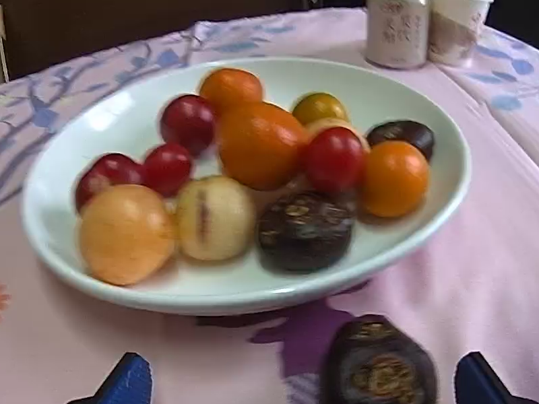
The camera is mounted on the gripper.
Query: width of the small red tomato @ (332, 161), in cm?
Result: 2.9 centimeters.
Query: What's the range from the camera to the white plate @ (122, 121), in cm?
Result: 27.5 centimeters.
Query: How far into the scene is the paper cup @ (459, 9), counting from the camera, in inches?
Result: 13.5 inches.
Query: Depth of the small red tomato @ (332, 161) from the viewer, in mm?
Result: 176 millimeters.
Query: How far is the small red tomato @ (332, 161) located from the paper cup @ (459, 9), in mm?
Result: 300 millimeters.
